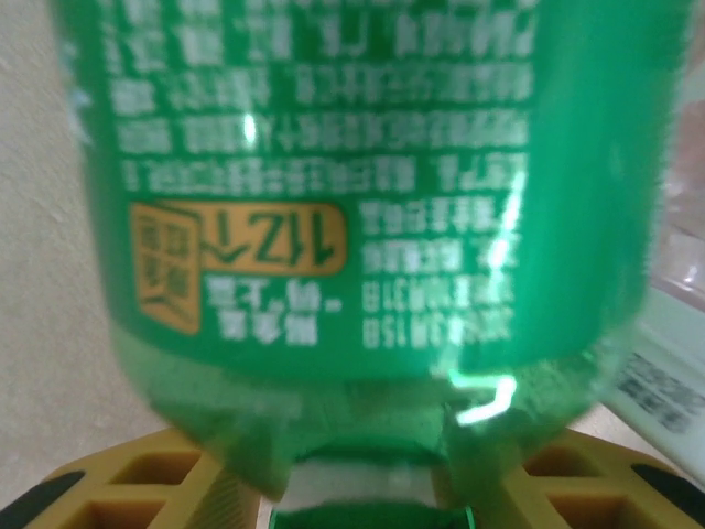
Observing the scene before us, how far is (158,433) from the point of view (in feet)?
0.26

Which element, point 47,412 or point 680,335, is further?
point 47,412

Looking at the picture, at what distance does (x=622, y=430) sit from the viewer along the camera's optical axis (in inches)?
4.21

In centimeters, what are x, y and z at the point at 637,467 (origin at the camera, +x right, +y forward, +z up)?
(4.2, 6.2, -3.0)

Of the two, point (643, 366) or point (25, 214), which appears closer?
point (643, 366)

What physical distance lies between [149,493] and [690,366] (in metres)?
0.07

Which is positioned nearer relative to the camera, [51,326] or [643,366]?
[643,366]

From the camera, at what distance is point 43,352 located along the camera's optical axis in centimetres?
8.9

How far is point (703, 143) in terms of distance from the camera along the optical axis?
0.09 meters

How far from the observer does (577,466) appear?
6.6 cm

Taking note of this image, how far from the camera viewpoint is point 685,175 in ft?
0.29

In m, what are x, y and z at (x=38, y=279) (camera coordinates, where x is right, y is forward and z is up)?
(-0.062, 0.084, -0.004)

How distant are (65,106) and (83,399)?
0.06m

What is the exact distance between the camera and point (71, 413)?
9.3 centimetres

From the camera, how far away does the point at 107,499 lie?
0.06 m

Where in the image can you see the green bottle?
[332,165]

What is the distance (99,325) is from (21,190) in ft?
0.10
